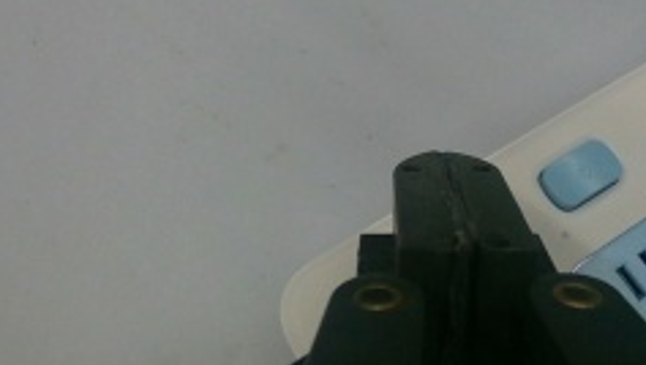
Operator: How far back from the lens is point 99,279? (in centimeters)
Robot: It's 16.3 centimeters away.
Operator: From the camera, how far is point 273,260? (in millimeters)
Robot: 160 millimeters or so.
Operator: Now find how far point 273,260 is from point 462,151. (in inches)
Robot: I get 2.4 inches.
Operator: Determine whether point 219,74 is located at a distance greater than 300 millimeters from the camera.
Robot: no
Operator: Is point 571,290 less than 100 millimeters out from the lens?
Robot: yes
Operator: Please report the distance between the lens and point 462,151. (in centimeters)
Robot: Maybe 16.7 centimeters.
